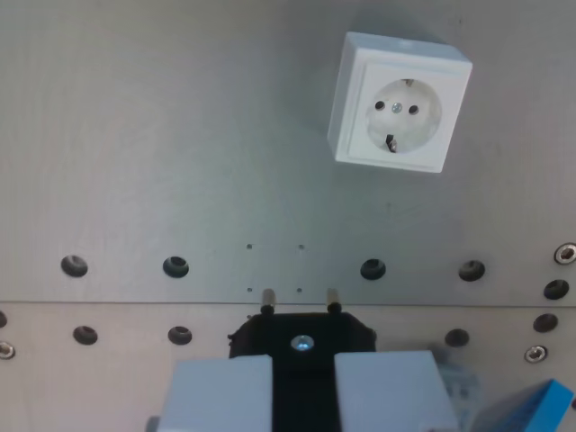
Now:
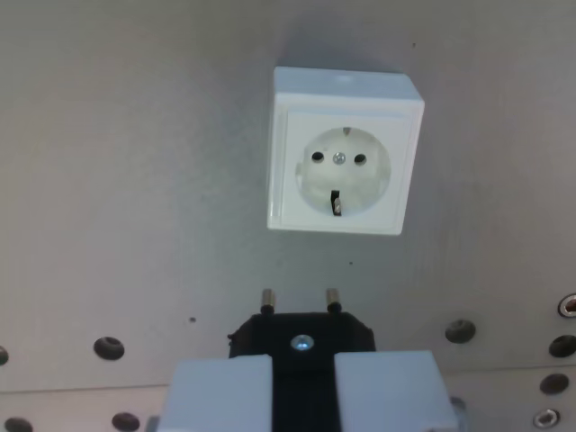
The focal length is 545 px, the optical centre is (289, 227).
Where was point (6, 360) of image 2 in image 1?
[85, 272]
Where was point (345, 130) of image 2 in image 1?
[408, 82]
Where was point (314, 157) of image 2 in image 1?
[377, 106]
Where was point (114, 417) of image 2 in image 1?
[170, 330]
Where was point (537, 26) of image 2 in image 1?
[558, 15]
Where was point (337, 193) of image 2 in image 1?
[391, 136]
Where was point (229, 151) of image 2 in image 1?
[300, 101]
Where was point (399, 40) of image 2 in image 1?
[449, 17]
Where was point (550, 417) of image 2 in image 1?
[539, 353]
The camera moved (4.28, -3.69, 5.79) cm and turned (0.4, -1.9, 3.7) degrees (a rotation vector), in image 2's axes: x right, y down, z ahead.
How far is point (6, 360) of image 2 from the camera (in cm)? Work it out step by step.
Match in image 1: (85, 272)
Lens distortion: small
Corrected for the turn = (85, 272) rotated by (-0.4, 1.9, -3.7) degrees = (109, 288)
Parallax in x = 109 - 6 = 103 px
Pixels from centre = 109 - 289 = -180 px
Depth = (focal length × move right - pixels from centre × move ahead) / parallax = (545 × 4.28 - (-180) × 5.79) / 103 = (2332.6 - (-1042.2)) / 103 = 3374.8 / 103 = 32.8 cm
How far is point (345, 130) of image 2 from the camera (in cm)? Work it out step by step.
Match in image 1: (408, 82)
Lens distortion: small
Corrected for the turn = (408, 82) rotated by (-0.4, 1.9, -3.7) degrees = (417, 77)
Parallax in x = 417 - 345 = 72 px
Pixels from centre = 417 - 289 = 128 px
Depth = (focal length × move right - pixels from centre × move ahead) / parallax = (545 × 4.28 - 128 × 5.79) / 72 = (2332.6 - 741.12) / 72 = 1591.48 / 72 = 22.1 cm
